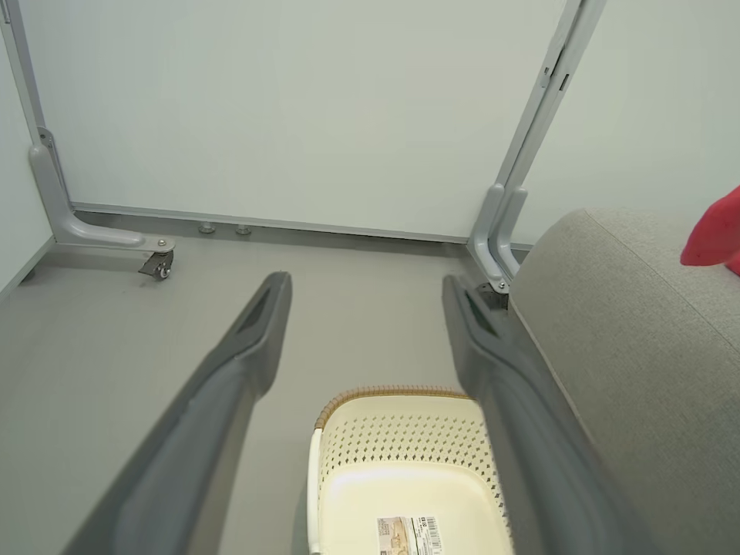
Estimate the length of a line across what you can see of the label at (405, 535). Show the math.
Actual size ≈ 8.1 cm
Endpoints: (378, 535), (439, 535)
Size in the image = 439 - 378 = 61 px
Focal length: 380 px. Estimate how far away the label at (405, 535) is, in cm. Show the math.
Distance from the camera = focal length · actual size / size in the image = 380 · 8.1 / 61 = 50.5 cm
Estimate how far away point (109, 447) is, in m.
0.494
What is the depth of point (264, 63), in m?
0.676
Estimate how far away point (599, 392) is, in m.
0.496
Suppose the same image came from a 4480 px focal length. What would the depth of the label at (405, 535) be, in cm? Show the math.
Distance from the camera = focal length · actual size / size in the image = 4480 · 8.1 / 61 = 594.9 cm
